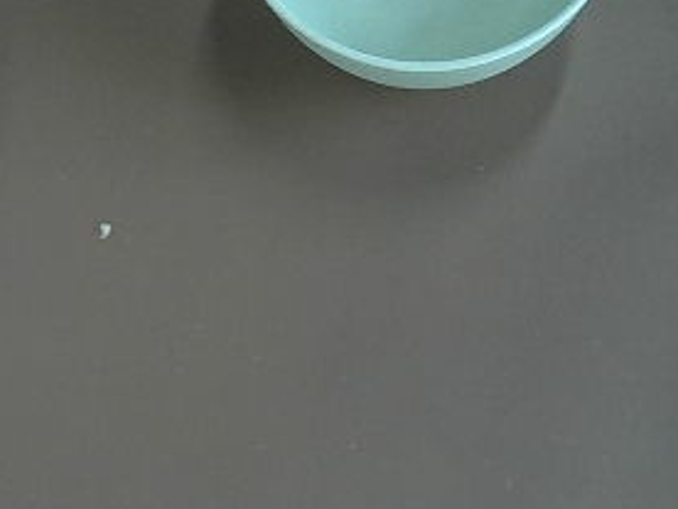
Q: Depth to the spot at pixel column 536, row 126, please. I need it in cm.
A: approximately 42.3 centimetres
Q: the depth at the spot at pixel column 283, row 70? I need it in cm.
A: approximately 43.8 centimetres
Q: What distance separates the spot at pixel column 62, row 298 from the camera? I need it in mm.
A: approximately 419 millimetres
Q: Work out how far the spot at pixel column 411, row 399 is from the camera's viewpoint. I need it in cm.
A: approximately 39.7 centimetres
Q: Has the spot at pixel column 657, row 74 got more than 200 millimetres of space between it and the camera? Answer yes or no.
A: yes
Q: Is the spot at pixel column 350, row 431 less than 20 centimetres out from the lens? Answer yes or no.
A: no
